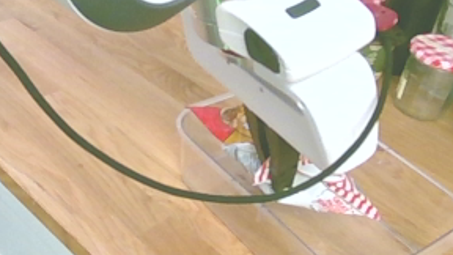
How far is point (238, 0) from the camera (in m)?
0.374
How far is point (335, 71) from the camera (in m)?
0.365
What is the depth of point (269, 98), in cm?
42.9
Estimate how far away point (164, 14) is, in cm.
31.6
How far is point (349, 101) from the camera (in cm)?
36.8
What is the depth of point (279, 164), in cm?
49.7
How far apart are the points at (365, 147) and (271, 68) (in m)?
0.083
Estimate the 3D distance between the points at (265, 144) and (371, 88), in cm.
13.7
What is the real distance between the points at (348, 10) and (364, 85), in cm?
4.6
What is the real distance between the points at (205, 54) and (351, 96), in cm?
16.4
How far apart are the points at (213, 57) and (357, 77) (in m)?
0.149
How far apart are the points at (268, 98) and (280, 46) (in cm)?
8.1
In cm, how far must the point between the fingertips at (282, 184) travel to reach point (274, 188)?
1.4
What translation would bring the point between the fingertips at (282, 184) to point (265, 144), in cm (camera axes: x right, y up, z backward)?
-2.3, 3.6, 3.8
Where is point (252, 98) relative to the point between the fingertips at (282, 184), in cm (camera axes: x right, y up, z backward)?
-4.0, 7.1, 7.7
